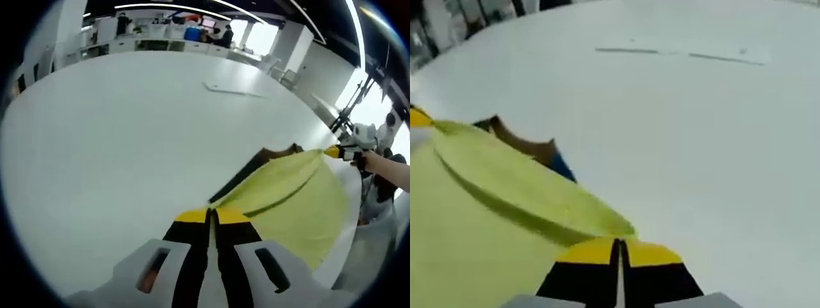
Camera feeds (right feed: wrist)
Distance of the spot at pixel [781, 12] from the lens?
about 17.0 inches
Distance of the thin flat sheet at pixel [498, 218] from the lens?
about 6.7 inches
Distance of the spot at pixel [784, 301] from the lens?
about 3.5 inches
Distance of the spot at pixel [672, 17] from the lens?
about 19.3 inches
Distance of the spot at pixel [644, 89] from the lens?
about 10.8 inches
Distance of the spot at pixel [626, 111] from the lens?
about 9.8 inches
